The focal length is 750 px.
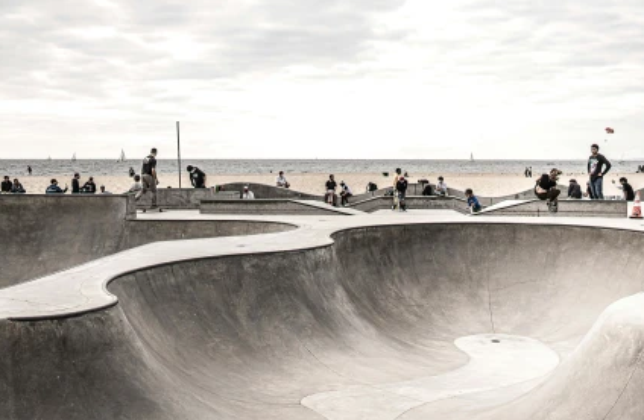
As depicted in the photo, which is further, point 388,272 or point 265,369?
point 388,272

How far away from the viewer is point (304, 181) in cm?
6719

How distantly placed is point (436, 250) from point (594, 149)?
5.94 metres

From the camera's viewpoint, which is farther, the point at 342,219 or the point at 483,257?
the point at 342,219

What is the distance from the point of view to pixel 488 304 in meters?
16.0

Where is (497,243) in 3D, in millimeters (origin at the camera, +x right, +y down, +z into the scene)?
(4120, 781, 17191)

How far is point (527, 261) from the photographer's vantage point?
16.8 metres

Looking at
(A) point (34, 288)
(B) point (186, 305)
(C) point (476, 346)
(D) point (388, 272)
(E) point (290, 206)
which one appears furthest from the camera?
(E) point (290, 206)

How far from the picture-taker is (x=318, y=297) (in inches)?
522

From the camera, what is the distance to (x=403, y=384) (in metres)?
11.4

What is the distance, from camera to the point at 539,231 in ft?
56.4

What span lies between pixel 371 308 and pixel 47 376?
8450 mm

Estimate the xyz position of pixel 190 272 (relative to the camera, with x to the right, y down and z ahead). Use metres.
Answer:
(-2.05, 1.00, 12.03)

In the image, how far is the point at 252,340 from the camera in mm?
11722

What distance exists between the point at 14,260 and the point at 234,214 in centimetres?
773

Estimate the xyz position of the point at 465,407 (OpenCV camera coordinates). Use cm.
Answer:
(199, 275, 1004)

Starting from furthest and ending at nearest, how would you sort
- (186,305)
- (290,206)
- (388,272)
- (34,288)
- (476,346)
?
(290,206)
(388,272)
(476,346)
(186,305)
(34,288)

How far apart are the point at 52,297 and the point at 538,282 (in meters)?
10.8

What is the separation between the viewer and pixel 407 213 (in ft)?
82.9

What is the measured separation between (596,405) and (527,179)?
56.8 meters

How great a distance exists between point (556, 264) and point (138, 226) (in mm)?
11586

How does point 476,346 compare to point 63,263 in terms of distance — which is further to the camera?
point 63,263

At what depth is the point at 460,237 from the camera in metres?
17.5
